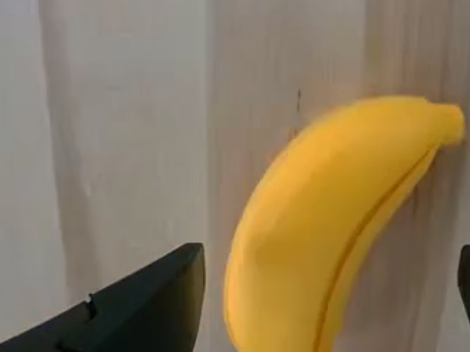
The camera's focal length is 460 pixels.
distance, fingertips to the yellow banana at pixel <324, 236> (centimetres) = 2
